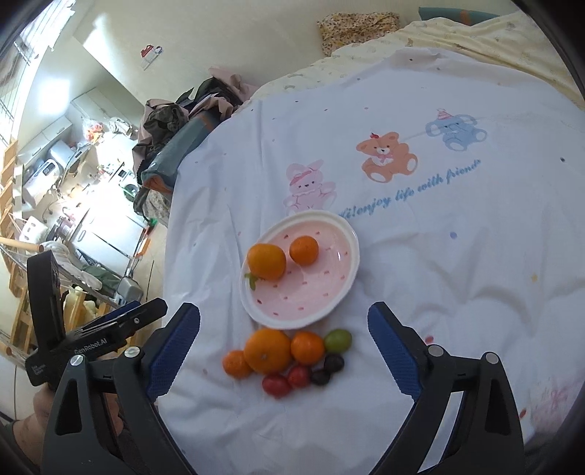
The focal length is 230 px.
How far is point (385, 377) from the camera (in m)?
0.191
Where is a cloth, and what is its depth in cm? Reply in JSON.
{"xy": [472, 231], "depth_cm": 21.2}
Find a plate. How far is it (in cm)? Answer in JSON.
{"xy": [305, 296], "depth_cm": 31.8}
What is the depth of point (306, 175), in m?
0.455
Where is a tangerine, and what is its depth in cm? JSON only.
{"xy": [267, 350], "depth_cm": 24.8}
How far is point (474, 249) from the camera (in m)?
0.202
